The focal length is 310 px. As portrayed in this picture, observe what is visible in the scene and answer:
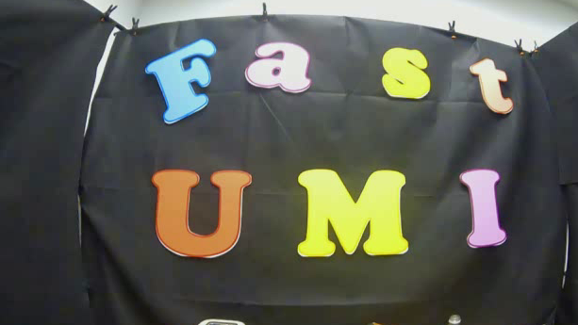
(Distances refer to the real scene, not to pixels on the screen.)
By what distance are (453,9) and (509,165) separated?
95.8 cm

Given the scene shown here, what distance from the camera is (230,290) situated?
80.5cm

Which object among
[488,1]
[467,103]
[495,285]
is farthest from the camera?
[488,1]

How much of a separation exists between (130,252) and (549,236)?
143.0cm

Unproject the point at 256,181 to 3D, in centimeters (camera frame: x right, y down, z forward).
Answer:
(-9.9, 6.5, 92.4)

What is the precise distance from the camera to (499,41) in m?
1.094

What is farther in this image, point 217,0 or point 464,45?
point 217,0

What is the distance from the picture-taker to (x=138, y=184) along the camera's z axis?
904mm

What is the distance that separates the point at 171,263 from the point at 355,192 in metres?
0.621

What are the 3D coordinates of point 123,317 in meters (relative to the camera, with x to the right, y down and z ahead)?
(-0.539, 0.540, 0.736)

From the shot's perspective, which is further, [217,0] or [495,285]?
[217,0]

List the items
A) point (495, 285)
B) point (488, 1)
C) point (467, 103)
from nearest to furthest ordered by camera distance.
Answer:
point (495, 285)
point (467, 103)
point (488, 1)

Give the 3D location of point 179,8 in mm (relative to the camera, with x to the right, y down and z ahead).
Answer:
(-535, -880, 1245)

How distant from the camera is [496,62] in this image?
3.305 ft

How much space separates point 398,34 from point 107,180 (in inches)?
49.81

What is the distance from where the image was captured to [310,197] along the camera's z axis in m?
0.908

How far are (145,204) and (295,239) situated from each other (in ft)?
1.621

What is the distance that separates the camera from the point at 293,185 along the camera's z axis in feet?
3.019

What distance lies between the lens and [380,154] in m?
0.947

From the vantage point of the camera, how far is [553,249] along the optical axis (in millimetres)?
719

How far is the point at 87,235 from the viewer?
31.83 inches

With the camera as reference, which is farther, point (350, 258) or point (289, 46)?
point (289, 46)

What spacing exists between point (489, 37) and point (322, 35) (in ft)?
2.738
